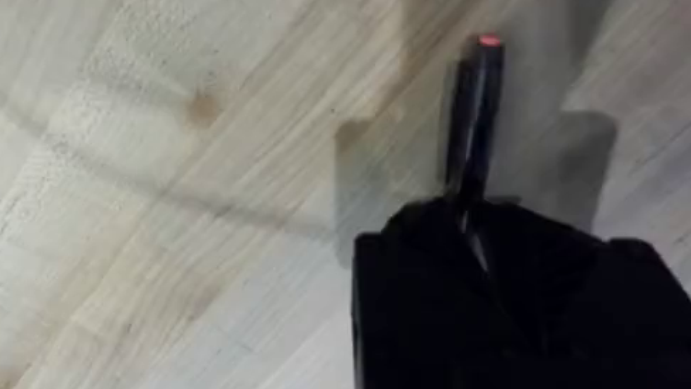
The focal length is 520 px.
Q1. How far is point x=409, y=7 from where the picture was taken?
A: 6.6 inches B: 45.0 inches C: 23.8 inches D: 12.6 inches
A1. A

Q2. Can you tell how far point x=551, y=28 is from the camera?
A: 4.1 inches B: 6.8 inches
A2. B

Q3. Of point x=680, y=33 and point x=115, y=318, which has the smaller depth?
A: point x=115, y=318 B: point x=680, y=33
A3. B

Q4. Tell me which of the pen at x=472, y=108 and point x=282, y=270 sits nearer to the lens.
A: point x=282, y=270 B: the pen at x=472, y=108
A4. B

Q5. Quick one: depth of point x=428, y=195?
A: 12.0 inches B: 27.0 inches C: 18.0 inches D: 8.0 inches
A5. D

Q6. Camera-to-point x=133, y=276 range?
A: 14.0 inches B: 22.7 inches C: 8.6 inches D: 36.8 inches
A6. C

